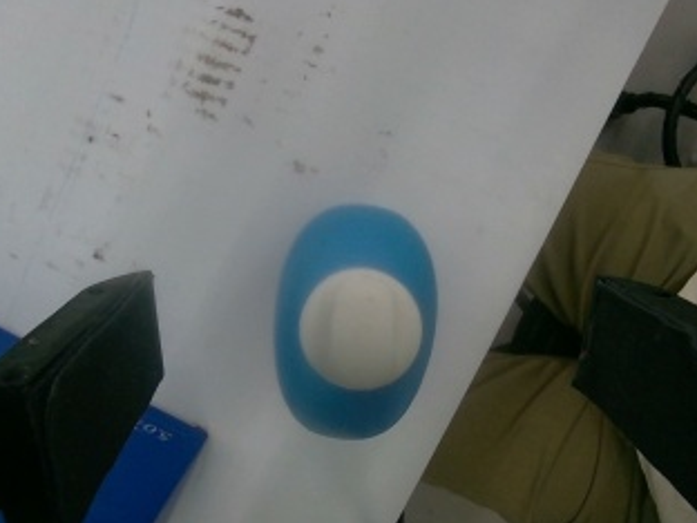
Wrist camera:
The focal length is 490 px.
Query: Out of point (164, 153) and point (461, 450), which one is the farther away?
Result: point (461, 450)
Query: I'd like the distance from the camera to point (340, 352). Give it in millimetres. Roughly is fine.
Result: 127
Query: What's the spatial distance between point (164, 153) and point (253, 25) in millimetres? Roughly is fine.
Result: 99
Query: For the log: distance between point (340, 352) and point (233, 296) in millimetres? Roughly is fine.
Result: 202
